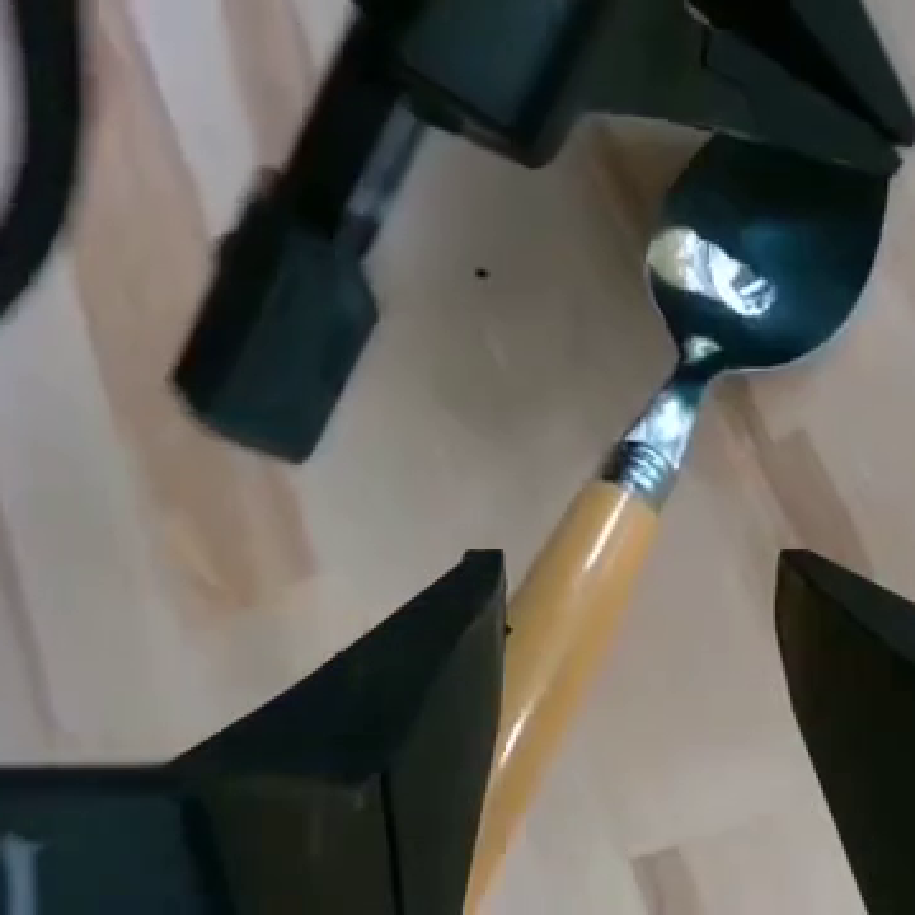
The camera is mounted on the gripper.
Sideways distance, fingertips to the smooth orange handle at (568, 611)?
Around 13 mm left.
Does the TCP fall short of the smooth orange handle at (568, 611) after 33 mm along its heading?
no
